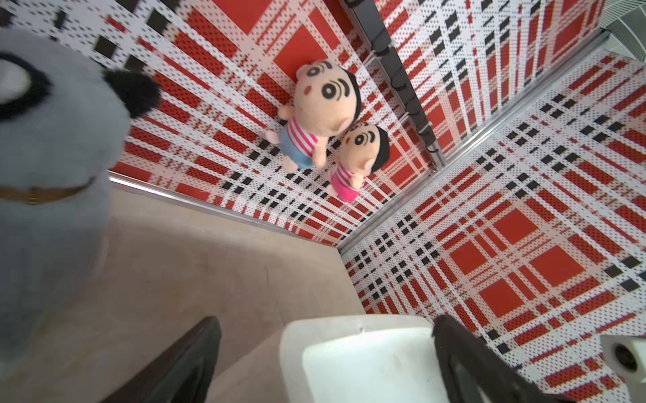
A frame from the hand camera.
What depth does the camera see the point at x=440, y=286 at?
68.2 centimeters
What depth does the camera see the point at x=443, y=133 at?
66.3 centimeters
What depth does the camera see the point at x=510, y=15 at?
47.1 centimeters
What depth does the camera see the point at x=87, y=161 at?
19.0 centimeters
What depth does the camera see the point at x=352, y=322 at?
17.5 centimeters
